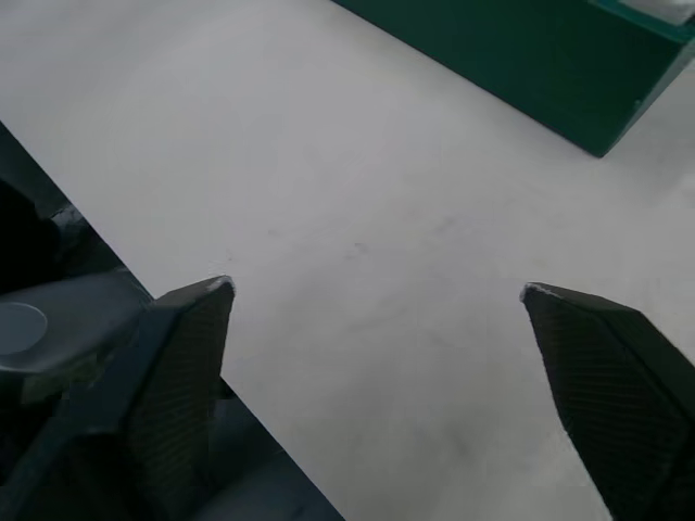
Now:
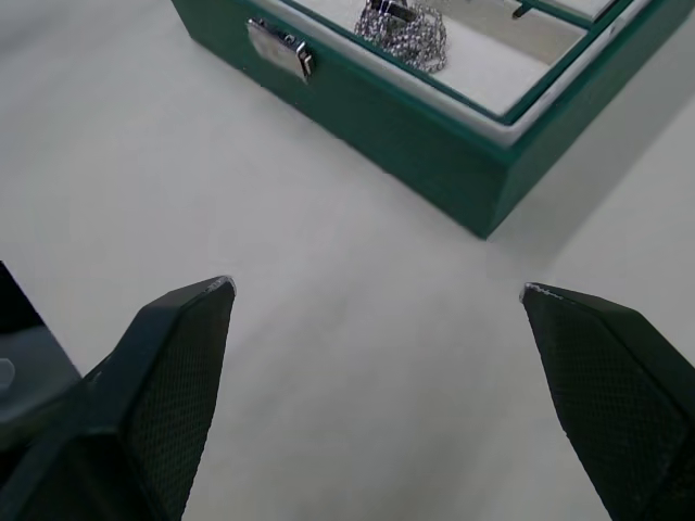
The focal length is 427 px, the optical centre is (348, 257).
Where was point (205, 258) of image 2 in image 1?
[296, 173]
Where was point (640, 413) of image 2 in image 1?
on the gripper
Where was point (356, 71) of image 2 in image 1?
out of view
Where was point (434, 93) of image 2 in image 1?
out of view
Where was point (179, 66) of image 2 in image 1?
out of view
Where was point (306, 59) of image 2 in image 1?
out of view
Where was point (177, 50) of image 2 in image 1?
out of view
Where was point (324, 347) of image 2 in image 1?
[445, 258]
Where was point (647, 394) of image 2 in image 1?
on the gripper
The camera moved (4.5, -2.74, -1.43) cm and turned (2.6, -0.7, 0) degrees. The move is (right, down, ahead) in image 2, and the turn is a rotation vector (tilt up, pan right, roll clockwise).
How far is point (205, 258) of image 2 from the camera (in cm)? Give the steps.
Same point in image 1: (296, 173)
Lens distortion: small
Without the rotation = (296, 173) rotated by (-2.6, 0.7, 0) degrees = (302, 193)
Parallax in x = 302 − 205 = 97 px
Pixels from centre = 302 − 348 = -46 px
Depth = (focal length × move right − pixels from centre × move ahead) ÷ parallax = (427 × 4.5 − (-46) × (-1.43)) ÷ 97 = (1921.5 − 65.78) ÷ 97 = 1855.72 ÷ 97 = 19.1 cm
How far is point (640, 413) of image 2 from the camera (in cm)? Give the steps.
Same point in image 1: it moves with the camera, so can't triangulate
Depth ≈ 6.4 cm
